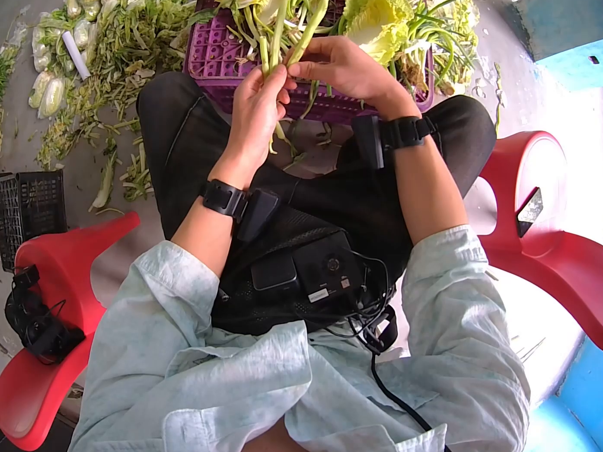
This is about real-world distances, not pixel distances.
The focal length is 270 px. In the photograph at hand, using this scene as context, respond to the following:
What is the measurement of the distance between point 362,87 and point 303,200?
0.588 feet

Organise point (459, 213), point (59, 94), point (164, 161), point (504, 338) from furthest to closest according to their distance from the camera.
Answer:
point (59, 94) → point (164, 161) → point (459, 213) → point (504, 338)

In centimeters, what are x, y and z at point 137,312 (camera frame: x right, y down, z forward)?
(-19.5, 10.6, 26.3)

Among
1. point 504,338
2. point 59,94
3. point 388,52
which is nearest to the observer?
point 504,338

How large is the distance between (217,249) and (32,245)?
31.02 inches

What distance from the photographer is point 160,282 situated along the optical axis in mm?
279

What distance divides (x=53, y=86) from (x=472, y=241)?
1535 mm

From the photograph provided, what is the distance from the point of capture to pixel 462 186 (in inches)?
14.03

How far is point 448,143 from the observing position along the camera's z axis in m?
0.344

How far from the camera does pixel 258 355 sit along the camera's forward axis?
200 mm

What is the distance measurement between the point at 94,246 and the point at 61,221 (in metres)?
0.524

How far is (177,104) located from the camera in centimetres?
36.8

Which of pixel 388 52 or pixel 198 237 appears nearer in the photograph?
pixel 198 237

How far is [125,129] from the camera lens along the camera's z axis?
850 millimetres

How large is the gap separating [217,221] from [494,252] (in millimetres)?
723

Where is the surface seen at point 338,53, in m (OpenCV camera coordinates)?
(0.051, -0.211, 0.276)

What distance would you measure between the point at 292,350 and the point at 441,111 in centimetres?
40.6

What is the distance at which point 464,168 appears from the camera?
0.343 metres

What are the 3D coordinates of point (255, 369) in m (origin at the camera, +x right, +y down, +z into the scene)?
(-0.036, 0.118, 0.195)

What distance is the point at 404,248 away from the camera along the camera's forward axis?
0.360 m

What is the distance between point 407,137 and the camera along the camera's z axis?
11.42 inches

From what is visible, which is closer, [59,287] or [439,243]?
[439,243]

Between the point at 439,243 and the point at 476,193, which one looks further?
the point at 476,193
